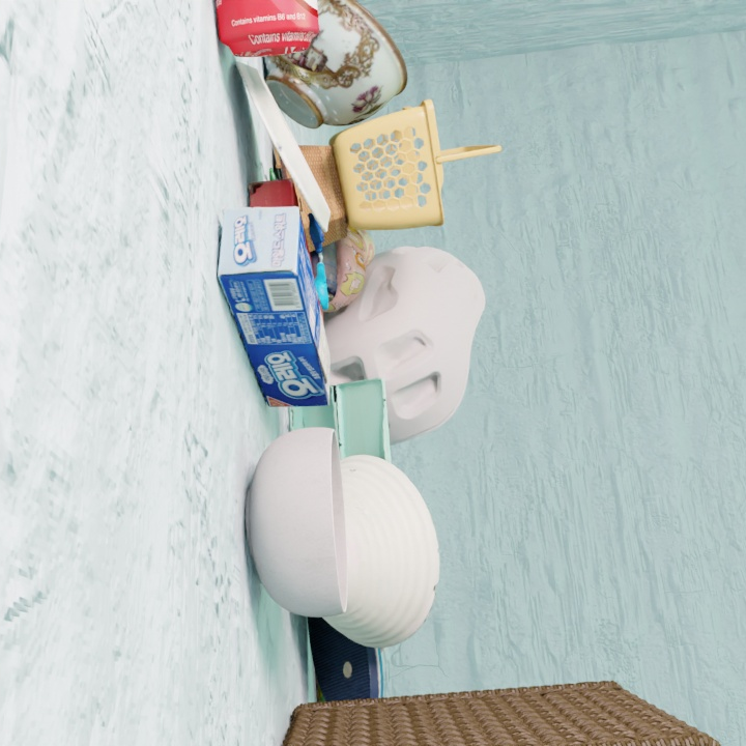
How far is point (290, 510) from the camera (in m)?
0.652
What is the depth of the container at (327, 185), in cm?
100.7
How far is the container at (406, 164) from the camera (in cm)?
102.0
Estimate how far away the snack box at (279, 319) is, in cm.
72.6
